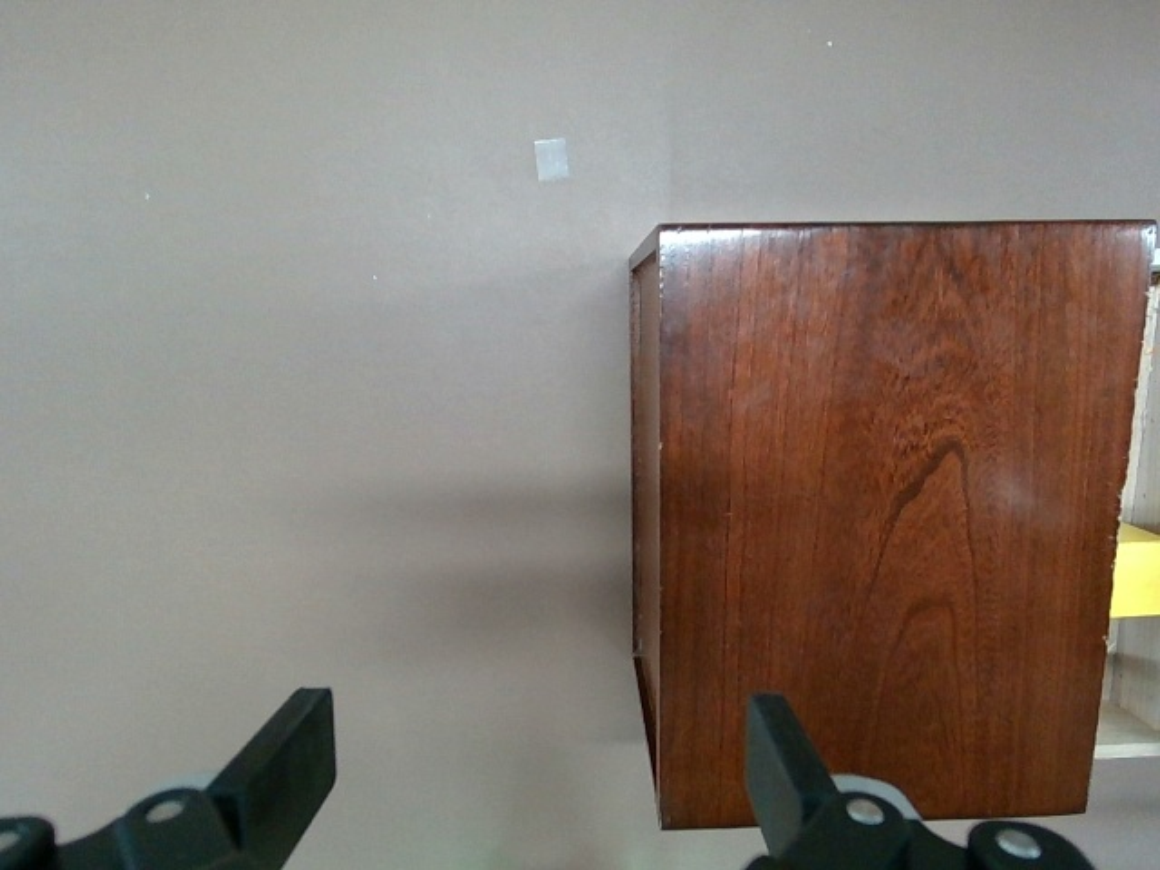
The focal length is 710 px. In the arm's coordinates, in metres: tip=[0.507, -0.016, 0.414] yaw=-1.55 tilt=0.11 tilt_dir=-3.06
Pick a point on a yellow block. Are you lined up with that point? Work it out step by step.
Yellow block: at (1126, 606)
Where the gripper would land: (569, 419)
Error right in the picture ≈ 0.346 m
Error up in the picture ≈ -0.099 m
Picture right, in the arm's axes = (cos(yaw), sin(yaw)) = (cos(-1.55), sin(-1.55)) = (0.021, -1.000)
Picture up, in the arm's axes = (-sin(yaw), cos(yaw)) = (1.000, 0.021)
Move = error right × picture right + error up × picture up = 0.346 × (0.021, -1.000) + (-0.099) × (1.000, 0.021) = (-0.092, -0.348) m
Goal = tip + move = (0.507, -0.016) + (-0.092, -0.348) = (0.415, -0.364) m
Distance to move = √((-0.092)² + (-0.348)²) = 0.360 m
Lined up (within 0.02 m)? 0.360 ≥ 0.02, so no
